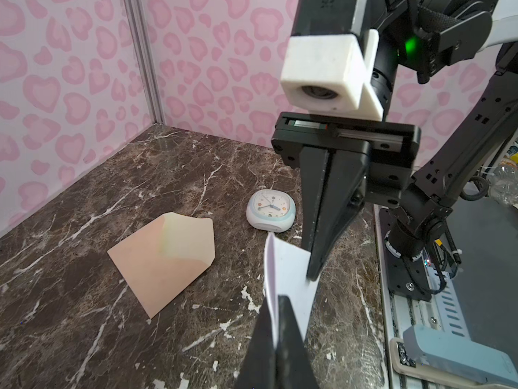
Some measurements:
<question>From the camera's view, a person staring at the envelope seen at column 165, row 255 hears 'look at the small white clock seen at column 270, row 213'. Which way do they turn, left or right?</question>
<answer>right</answer>
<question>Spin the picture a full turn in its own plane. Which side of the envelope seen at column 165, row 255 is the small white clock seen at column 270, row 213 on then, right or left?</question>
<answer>right</answer>
